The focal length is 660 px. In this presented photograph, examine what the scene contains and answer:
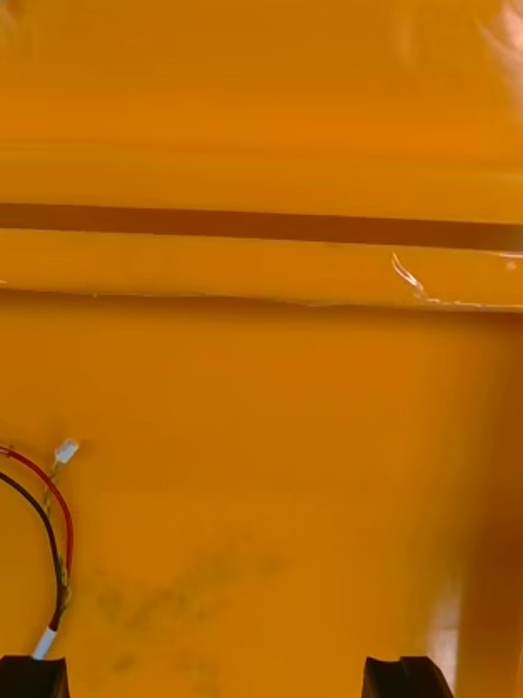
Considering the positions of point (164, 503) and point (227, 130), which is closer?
point (227, 130)

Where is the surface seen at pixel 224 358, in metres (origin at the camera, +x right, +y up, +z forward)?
(-0.014, -0.004, 0.240)

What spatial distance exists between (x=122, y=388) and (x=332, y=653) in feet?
0.460

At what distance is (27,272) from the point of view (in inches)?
6.52

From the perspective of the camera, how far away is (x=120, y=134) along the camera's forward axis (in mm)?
220

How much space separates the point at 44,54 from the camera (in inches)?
8.37

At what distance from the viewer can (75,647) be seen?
26.1 cm

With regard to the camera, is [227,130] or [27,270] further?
[227,130]

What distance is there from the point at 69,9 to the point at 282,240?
115 millimetres

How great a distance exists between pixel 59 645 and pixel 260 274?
18.6cm

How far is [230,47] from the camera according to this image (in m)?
0.217

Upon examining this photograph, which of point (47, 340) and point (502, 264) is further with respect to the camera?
point (47, 340)

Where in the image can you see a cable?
(59, 582)

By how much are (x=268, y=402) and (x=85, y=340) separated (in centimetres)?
7.1

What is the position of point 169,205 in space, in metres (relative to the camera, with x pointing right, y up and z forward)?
(-0.023, 0.036, 0.165)

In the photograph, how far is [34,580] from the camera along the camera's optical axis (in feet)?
0.832

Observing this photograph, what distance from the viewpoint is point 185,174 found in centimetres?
16.4

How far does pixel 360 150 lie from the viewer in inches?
8.96
